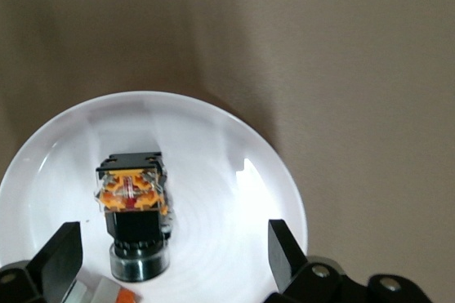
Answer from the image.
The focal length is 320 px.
Determine if the end effector, advanced 20 mm along its pointing direction, would still be short of the white plate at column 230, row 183.
Yes
How far to the side of the end effector does the white plate lie? Reply in plain English.
The left-right offset of the white plate with respect to the end effector is 33 mm right.
